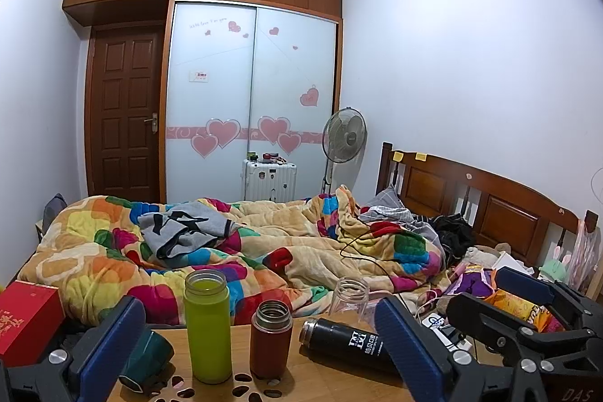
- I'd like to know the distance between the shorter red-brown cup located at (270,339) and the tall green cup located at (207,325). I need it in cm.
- It's about 9.0 cm.
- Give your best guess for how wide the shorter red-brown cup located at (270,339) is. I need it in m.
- Looks like 0.055 m.
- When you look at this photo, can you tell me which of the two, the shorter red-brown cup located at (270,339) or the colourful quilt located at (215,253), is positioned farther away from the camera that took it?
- The colourful quilt is further.
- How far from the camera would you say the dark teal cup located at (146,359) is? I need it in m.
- 0.332 m from the camera.
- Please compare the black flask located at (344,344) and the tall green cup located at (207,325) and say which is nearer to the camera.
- That would be the tall green cup.
